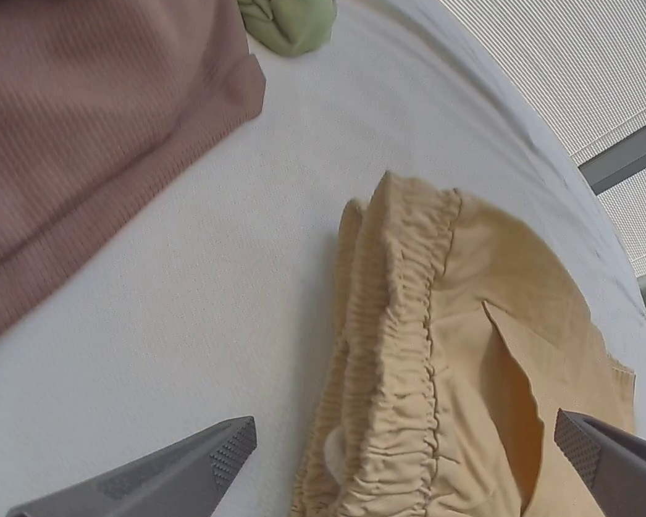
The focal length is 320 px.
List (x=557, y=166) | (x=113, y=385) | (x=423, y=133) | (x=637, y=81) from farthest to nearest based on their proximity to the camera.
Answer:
1. (x=637, y=81)
2. (x=557, y=166)
3. (x=423, y=133)
4. (x=113, y=385)

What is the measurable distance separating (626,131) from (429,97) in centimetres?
134.0

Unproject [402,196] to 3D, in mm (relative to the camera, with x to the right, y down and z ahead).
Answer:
(29, -23, 114)

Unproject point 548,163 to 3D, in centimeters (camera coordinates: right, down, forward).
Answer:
(48.1, -21.4, 56.6)

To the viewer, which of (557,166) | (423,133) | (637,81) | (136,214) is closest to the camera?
(136,214)

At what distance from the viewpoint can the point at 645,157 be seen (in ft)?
2.716

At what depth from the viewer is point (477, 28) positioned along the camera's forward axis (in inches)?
35.19

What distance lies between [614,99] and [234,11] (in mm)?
1441

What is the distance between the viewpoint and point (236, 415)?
10.3 centimetres

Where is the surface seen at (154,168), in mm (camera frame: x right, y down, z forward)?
(-65, -33, 117)

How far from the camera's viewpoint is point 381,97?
24.4cm

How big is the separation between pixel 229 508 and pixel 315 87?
0.227 meters

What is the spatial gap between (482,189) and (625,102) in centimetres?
128.8

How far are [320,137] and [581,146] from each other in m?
1.445

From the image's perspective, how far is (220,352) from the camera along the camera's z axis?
11.0cm

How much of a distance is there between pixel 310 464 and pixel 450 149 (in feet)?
0.900

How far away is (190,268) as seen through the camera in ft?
0.384

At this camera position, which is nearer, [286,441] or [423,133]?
[286,441]

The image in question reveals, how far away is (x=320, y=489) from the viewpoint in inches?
3.61

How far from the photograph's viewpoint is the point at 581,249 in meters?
0.432

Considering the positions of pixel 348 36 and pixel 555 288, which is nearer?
pixel 555 288

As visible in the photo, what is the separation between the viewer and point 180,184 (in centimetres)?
12.7

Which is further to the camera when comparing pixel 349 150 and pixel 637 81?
pixel 637 81
